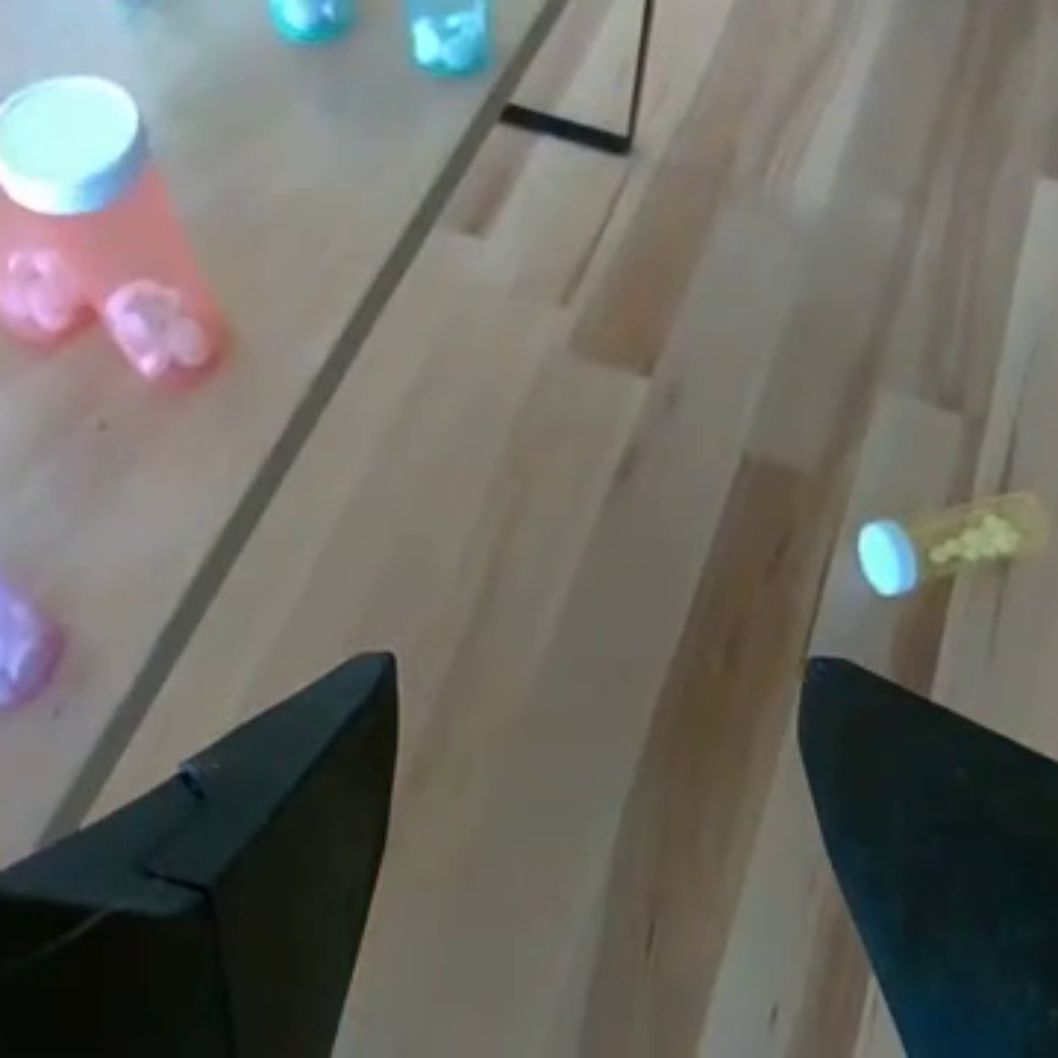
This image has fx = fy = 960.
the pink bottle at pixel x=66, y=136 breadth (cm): 2
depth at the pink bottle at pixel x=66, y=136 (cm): 16
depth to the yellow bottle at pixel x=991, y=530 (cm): 36
